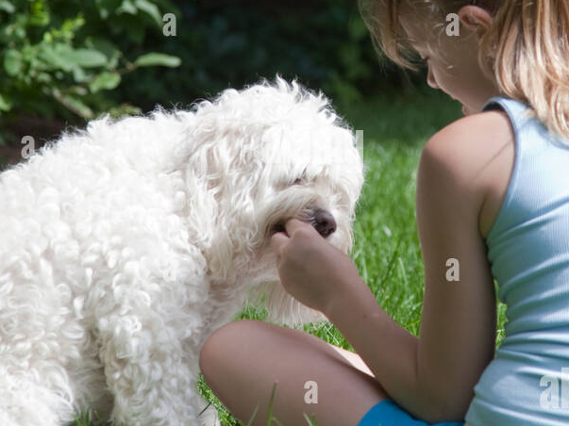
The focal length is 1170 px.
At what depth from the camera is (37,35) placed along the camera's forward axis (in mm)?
5010

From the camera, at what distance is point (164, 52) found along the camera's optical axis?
827 cm

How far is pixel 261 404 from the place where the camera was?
2.42 meters

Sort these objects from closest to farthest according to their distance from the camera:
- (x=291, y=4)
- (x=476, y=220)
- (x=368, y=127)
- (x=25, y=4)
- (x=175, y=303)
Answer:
(x=476, y=220) → (x=175, y=303) → (x=25, y=4) → (x=368, y=127) → (x=291, y=4)

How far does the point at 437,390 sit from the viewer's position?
220cm

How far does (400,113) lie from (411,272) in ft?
14.5

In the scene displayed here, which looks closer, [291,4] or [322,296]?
[322,296]

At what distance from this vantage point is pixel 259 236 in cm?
251

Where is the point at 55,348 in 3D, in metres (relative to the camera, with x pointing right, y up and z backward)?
(-0.47, -0.28, -2.41)

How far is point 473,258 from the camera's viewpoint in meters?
2.09

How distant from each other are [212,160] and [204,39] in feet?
20.9

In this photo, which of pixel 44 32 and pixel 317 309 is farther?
pixel 44 32

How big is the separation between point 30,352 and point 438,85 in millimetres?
999

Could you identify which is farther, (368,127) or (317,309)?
(368,127)

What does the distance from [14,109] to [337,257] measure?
3.43m

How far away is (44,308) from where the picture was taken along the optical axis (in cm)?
239

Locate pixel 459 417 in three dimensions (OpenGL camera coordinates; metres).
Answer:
(0.34, -0.39, -2.24)

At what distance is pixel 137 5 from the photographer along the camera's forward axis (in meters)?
4.83

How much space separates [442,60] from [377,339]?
1.85ft

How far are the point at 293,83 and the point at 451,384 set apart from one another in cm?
86

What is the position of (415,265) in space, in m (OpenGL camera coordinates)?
(0.46, -0.18, -4.10)

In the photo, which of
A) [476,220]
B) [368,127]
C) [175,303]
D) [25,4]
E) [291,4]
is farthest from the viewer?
[291,4]

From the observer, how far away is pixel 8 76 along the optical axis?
493 cm
